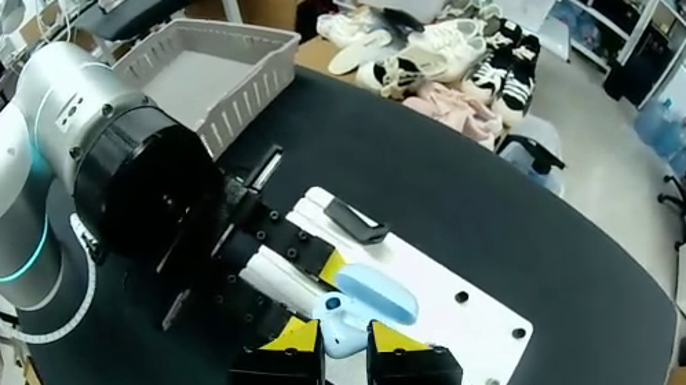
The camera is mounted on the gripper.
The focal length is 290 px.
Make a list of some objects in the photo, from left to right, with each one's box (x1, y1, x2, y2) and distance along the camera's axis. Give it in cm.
gray plastic crate: [114, 19, 300, 158]; 44.0 cm
white sneaker: [317, 14, 377, 48]; 80.8 cm
white sneaker: [355, 56, 424, 100]; 68.2 cm
pink cloth: [402, 82, 503, 150]; 60.6 cm
white sneaker: [408, 19, 486, 82]; 73.0 cm
black and white sneaker: [461, 48, 512, 106]; 69.6 cm
black and white sneaker: [485, 19, 522, 50]; 79.8 cm
black and white sneaker: [492, 63, 534, 126]; 66.6 cm

